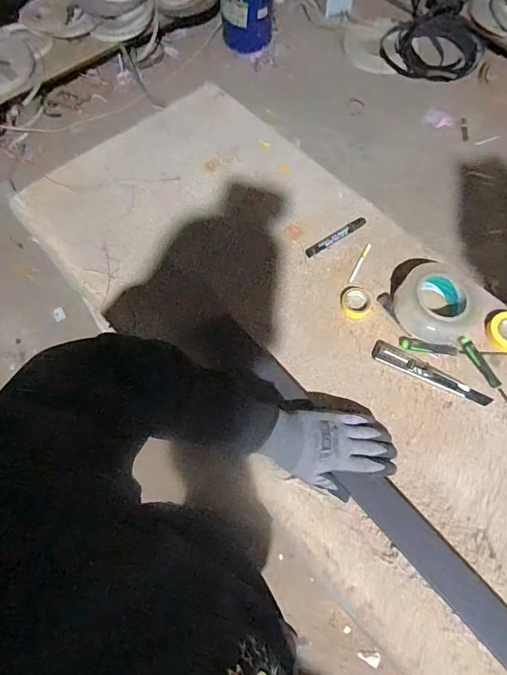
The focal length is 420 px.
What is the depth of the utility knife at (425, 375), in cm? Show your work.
Edge pixels: (373, 348), (492, 400)
True size across the line of sight ≈ 20.6 cm
Apparent size = sqrt((492 - 373)^2 + (400 - 348)^2) = 130 px
Distance from the camera = focal length * true size / apparent size = 420 * 20.6 / 130 = 66.6 cm
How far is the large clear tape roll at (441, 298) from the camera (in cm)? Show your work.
Edge pixels: (392, 304), (478, 304)
True size across the line of sight ≈ 13.9 cm
Apparent size = 478 - 392 = 86 px
Distance from the camera = focal length * true size / apparent size = 420 * 13.9 / 86 = 67.9 cm
